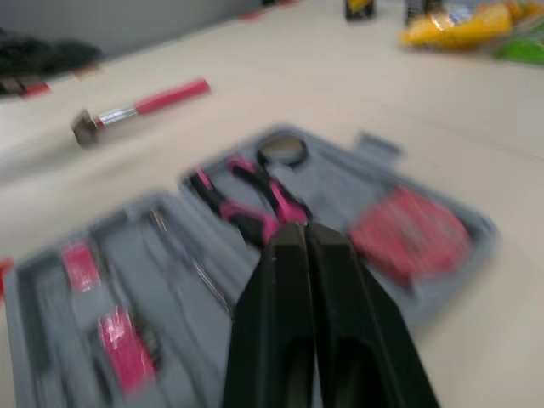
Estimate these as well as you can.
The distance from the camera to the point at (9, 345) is 19.9 cm.
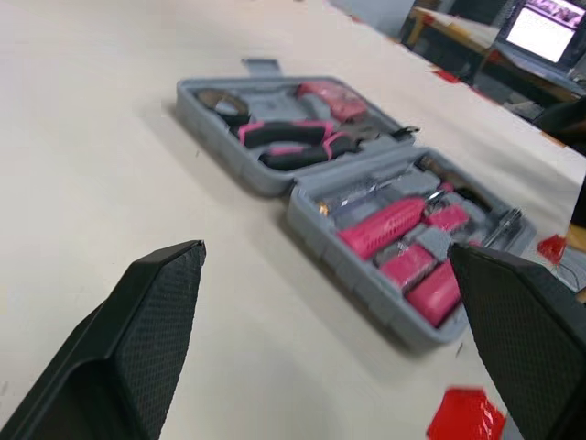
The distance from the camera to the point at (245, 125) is 26.6 cm.
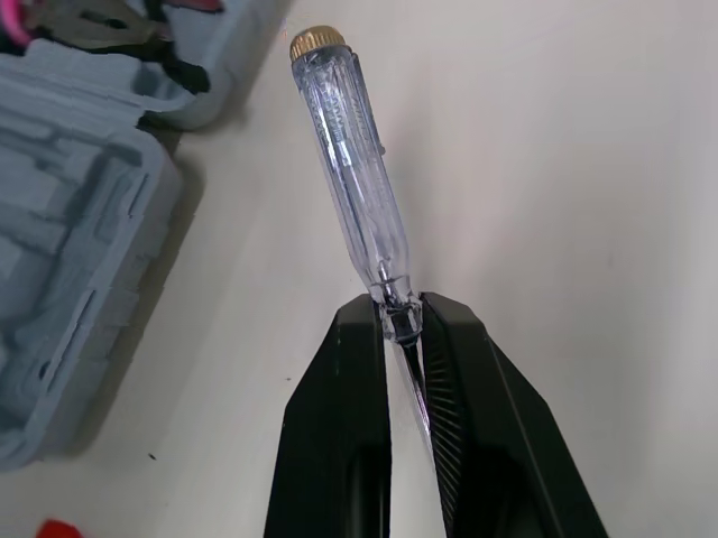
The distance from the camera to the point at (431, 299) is 9.0 cm.
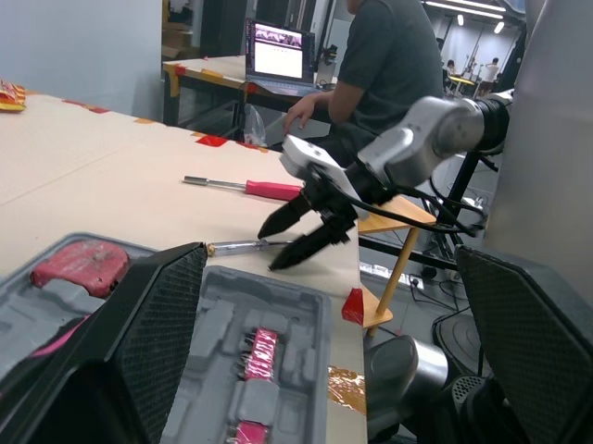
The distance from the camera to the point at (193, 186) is 52.1 cm.
